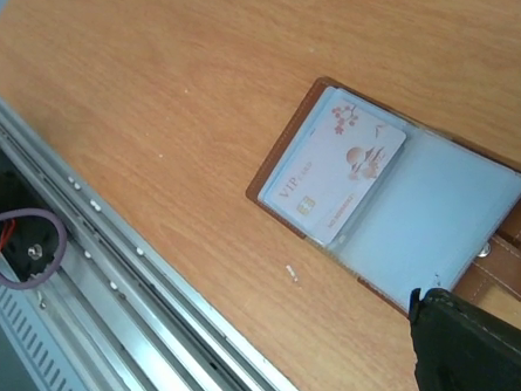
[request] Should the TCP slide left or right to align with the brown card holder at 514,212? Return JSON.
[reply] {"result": "right"}
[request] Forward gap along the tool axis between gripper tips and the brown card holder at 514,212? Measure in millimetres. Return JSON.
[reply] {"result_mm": 137}
